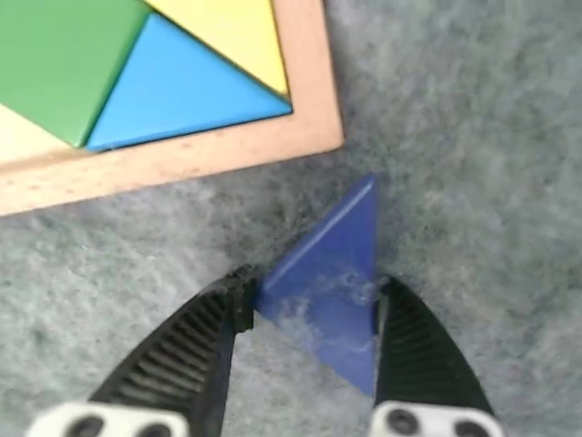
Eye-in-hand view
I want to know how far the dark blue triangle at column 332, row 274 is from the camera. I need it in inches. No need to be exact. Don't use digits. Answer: Four inches.
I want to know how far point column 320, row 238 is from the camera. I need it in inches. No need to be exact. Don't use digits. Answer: Four inches.
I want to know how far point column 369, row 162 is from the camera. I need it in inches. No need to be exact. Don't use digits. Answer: Four inches.
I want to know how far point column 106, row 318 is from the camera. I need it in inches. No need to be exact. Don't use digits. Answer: Five inches.
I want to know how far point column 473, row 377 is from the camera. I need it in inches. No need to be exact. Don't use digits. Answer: Three inches.
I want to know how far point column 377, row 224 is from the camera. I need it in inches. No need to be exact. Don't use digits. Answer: Four inches.
